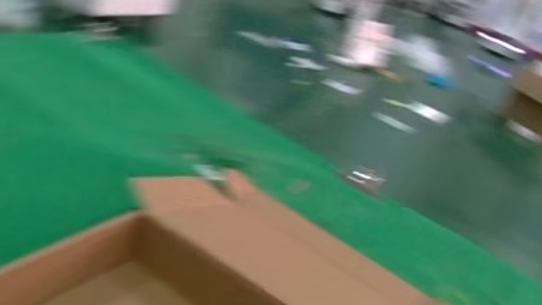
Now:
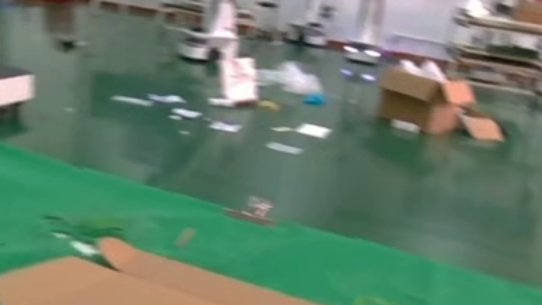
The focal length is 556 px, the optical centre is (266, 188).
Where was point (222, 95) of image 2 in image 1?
[343, 54]
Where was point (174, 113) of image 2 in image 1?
[291, 61]
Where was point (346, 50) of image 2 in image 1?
[481, 36]
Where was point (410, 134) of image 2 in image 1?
[523, 140]
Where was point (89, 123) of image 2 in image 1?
[213, 51]
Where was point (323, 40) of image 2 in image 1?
[463, 21]
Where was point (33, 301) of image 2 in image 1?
[168, 208]
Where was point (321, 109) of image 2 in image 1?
[439, 92]
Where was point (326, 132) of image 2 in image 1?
[439, 116]
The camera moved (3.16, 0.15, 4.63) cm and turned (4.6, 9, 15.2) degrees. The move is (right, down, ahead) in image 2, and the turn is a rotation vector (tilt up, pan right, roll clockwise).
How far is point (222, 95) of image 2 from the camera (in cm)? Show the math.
Match in image 1: (343, 54)
Lens distortion: small
With the camera's turn undone = (343, 54) rotated by (-4.6, -9, -15.2) degrees = (224, 97)
Parallax in x = 224 − 222 = 2 px, too small to triangulate
Depth by eye ≈ 406.9 cm
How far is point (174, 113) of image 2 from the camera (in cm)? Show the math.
Match in image 1: (291, 61)
Lens distortion: small
With the camera's turn undone = (291, 61) rotated by (-4.6, -9, -15.2) degrees = (176, 115)
Parallax in x = 176 − 174 = 2 px, too small to triangulate
Depth by eye ≈ 358.5 cm
